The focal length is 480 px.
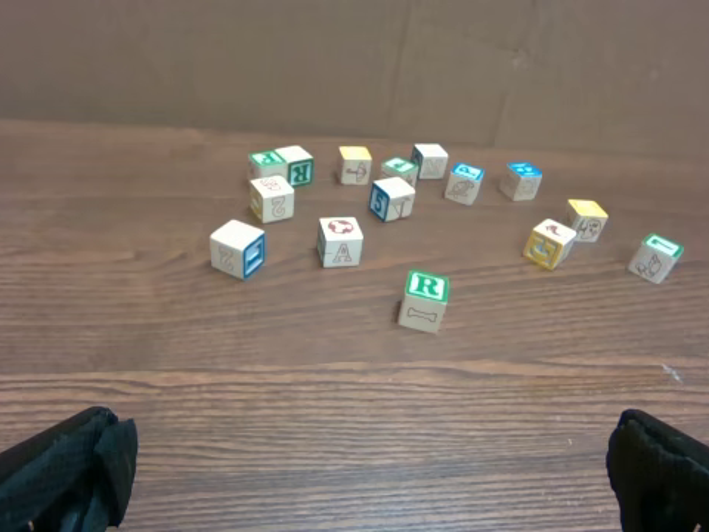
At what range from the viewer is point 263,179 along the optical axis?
0.436m

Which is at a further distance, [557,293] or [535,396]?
[557,293]

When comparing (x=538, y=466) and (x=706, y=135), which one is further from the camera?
(x=706, y=135)

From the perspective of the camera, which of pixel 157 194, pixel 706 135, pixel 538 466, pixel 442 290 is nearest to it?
pixel 538 466

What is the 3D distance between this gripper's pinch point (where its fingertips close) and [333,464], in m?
0.178

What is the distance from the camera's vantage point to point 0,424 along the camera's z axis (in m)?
0.251

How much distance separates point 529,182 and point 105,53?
49.0 centimetres

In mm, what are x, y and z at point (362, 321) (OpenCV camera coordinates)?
(6, 40, 348)

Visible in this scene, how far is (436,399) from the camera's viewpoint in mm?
300

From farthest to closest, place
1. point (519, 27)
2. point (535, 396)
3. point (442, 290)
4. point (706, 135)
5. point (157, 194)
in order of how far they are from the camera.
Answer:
1. point (706, 135)
2. point (519, 27)
3. point (157, 194)
4. point (442, 290)
5. point (535, 396)

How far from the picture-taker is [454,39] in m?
0.563

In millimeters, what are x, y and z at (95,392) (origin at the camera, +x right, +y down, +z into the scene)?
(-149, 73, 274)

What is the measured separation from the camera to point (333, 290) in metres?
0.371

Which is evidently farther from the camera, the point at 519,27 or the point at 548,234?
the point at 519,27

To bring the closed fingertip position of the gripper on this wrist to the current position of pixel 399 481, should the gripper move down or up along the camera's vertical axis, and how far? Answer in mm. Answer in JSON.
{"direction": "down", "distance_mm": 80}

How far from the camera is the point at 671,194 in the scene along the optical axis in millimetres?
591

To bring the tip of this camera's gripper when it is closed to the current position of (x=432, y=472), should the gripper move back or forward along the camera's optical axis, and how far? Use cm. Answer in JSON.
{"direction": "forward", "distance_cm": 16.5}

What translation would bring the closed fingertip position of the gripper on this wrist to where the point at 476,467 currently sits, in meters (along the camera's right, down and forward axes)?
(0.069, 0.078, 0.171)

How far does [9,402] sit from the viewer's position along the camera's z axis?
0.263 m

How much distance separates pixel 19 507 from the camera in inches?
2.68

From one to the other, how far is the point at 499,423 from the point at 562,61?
492mm

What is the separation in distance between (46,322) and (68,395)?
0.220 feet

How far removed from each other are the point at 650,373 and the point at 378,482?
221 millimetres

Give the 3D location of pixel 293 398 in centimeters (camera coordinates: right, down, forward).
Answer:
(-3.7, 7.9, 28.8)

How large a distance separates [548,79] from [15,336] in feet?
2.032

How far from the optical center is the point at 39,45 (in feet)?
1.706

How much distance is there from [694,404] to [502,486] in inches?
6.54
